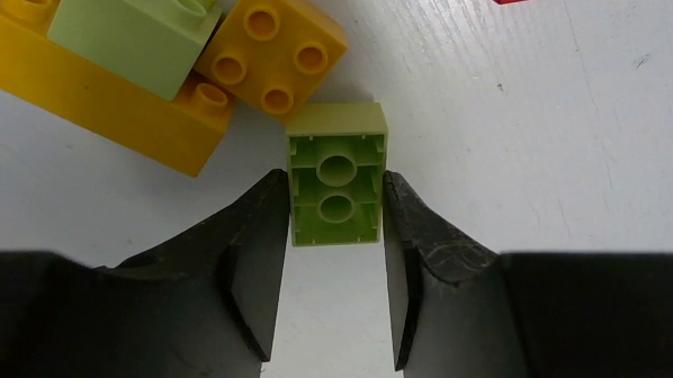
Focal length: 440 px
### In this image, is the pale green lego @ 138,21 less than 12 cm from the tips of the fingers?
Yes

